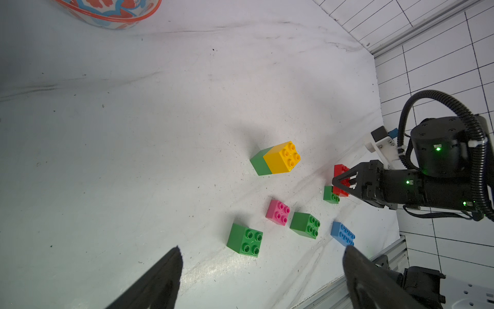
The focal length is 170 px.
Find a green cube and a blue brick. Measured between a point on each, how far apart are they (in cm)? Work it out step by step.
Green cube: pixel (244, 239), depth ≈ 23.1 cm
Blue brick: pixel (342, 234), depth ≈ 39.2 cm
Offset in the image plane ≈ 21.9 cm
Depth offset = 39.2 - 23.1 = 16.1 cm
Straight-line distance = √(offset in the image plane² + depth offset²) = √(21.9² + 16.1²) = 27.2 cm
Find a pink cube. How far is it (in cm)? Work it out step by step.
Location: (278, 210)
Edges: (268, 208), (287, 215)
Size in pixels = √((287 - 268)² + (215 - 208)²) = 20 px
Real size ≈ 3.6 cm
Depth = focal length × real size / size in pixels = 170 × 3.6 / 20 = 30.6 cm
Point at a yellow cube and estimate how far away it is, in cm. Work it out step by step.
Location: (282, 158)
Edges: (267, 165), (296, 151)
Size in pixels = √((296 - 267)² + (165 - 151)²) = 32 px
Real size ≈ 4.7 cm
Depth = focal length × real size / size in pixels = 170 × 4.7 / 32 = 25.0 cm
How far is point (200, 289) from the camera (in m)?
0.23
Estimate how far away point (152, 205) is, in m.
0.21
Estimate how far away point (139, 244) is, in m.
0.20
